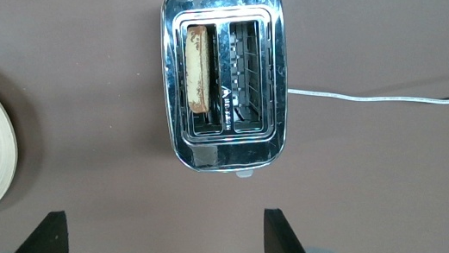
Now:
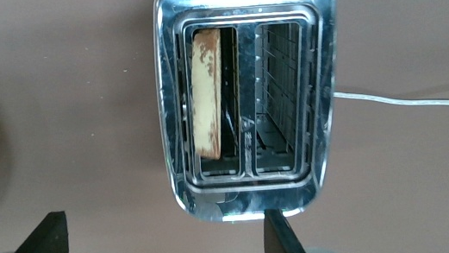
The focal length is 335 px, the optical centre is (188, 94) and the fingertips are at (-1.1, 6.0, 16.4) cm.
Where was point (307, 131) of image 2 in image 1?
[270, 99]
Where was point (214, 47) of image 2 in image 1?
[200, 33]
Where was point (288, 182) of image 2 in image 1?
[258, 139]
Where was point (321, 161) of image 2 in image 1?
[282, 122]
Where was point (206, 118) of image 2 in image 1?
[195, 78]
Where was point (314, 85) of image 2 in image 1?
[272, 64]
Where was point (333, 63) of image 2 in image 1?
[284, 49]
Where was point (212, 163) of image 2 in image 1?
[203, 127]
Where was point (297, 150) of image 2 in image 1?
[263, 114]
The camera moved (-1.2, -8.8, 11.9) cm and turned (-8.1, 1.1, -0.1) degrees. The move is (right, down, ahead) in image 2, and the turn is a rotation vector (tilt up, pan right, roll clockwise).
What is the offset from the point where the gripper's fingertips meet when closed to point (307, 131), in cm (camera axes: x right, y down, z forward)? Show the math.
In image 1: (270, 99)
Lens distortion: small
Without the rotation = (270, 99) rotated by (8.1, -1.1, 0.1) degrees = (264, 52)
Shift in y = 52 - 131 = -79 px
Pixels from centre = 52 - 94 = -42 px
Depth = (focal length × move down - pixels from centre × move ahead) / shift = (335 × (-8.8) - (-42) × 11.9) / (-79) = (-2948 - (-499.8)) / (-79) = -2448.2 / (-79) = 31.0 cm
Right of the camera = (x - centre x) × depth / focal length = (307 - 188) × 31.0 / 335 = 11.0 cm
Down from the camera = (y - centre y) × depth / focal length = (131 - 94) × 31.0 / 335 = 3.4 cm
Offset = (right, down, depth) - fingertips = (11.0, 3.4, 31.0) - (-1.1, 6.0, 16.4) = (12.1, -2.6, 14.6) cm
Is that point where the fingertips would close? no
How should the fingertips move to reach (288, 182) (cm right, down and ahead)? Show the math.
In image 1: (258, 139)
Lens distortion: small
Without the rotation = (258, 139) rotated by (8.1, -1.1, 0.1) degrees = (251, 91)
Shift in y = 91 - 182 = -91 px
Pixels from centre = 91 - 94 = -3 px
Depth = (focal length × move down - pixels from centre × move ahead) / shift = (335 × (-8.8) - (-3) × 11.9) / (-91) = (-2948 - (-35.7)) / (-91) = -2912.3 / (-91) = 32.0 cm
Right of the camera = (x - centre x) × depth / focal length = (288 - 188) × 32.0 / 335 = 9.6 cm
Down from the camera = (y - centre y) × depth / focal length = (182 - 94) × 32.0 / 335 = 8.4 cm
Offset = (right, down, depth) - fingertips = (9.6, 8.4, 32.0) - (-1.1, 6.0, 16.4) = (10.7, 2.4, 15.6) cm
Is that point where the fingertips would close? no
